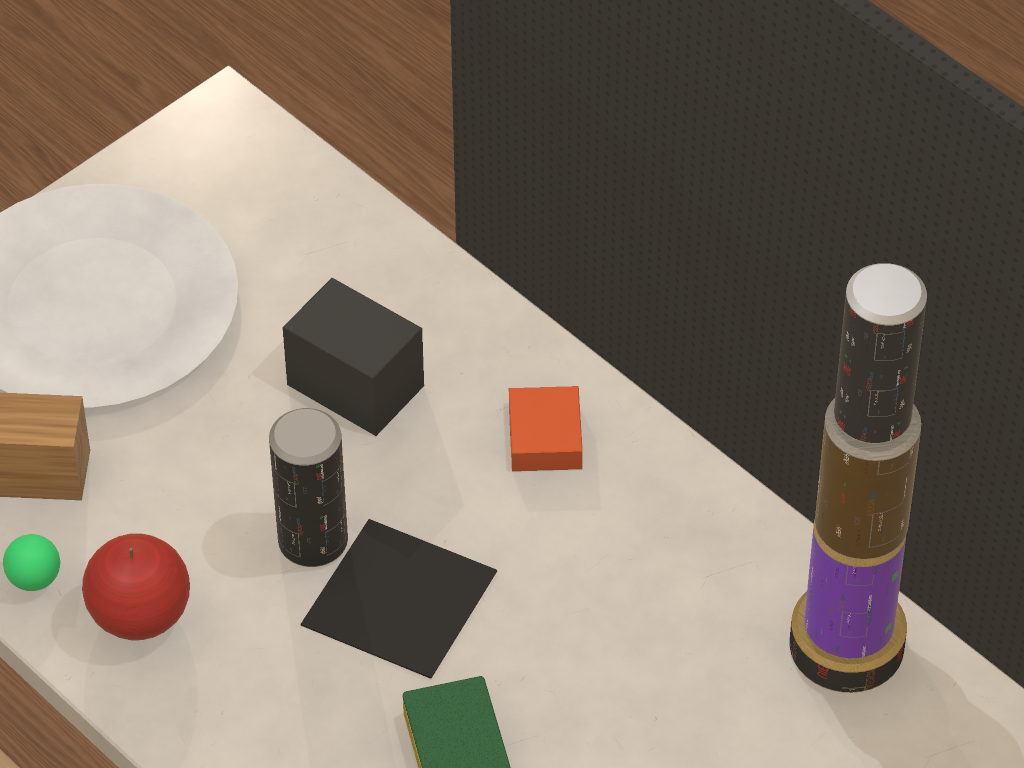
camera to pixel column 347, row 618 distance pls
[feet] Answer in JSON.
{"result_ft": 9.1}
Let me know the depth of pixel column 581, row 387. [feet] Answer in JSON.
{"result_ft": 9.6}
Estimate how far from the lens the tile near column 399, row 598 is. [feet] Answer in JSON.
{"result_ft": 9.1}
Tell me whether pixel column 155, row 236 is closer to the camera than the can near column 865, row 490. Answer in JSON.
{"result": false}
